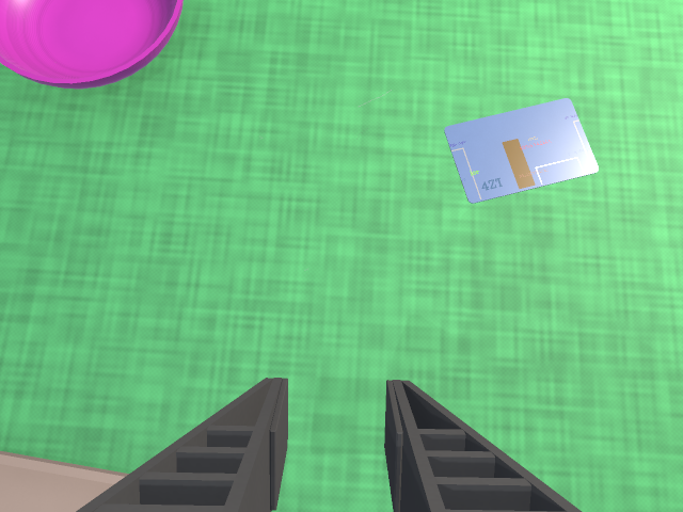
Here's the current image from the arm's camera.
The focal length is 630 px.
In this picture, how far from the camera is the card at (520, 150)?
0.395 meters.

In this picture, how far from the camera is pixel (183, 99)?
0.403 meters.

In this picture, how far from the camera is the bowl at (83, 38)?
0.410 meters.

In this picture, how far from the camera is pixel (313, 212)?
0.382 meters.

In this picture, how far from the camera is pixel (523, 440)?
0.347 meters.

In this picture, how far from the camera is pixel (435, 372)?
0.356 meters.

